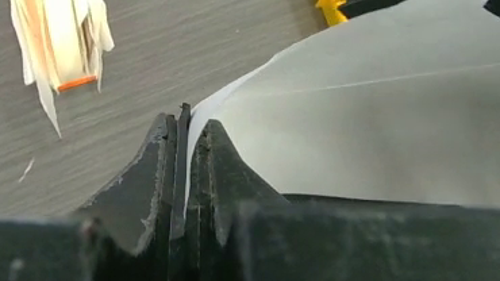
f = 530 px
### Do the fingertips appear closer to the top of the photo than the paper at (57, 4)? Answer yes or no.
no

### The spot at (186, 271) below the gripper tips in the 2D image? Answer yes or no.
yes

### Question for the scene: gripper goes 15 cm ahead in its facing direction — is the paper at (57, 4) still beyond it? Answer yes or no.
yes

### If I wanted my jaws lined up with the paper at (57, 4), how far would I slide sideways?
left 0.117 m

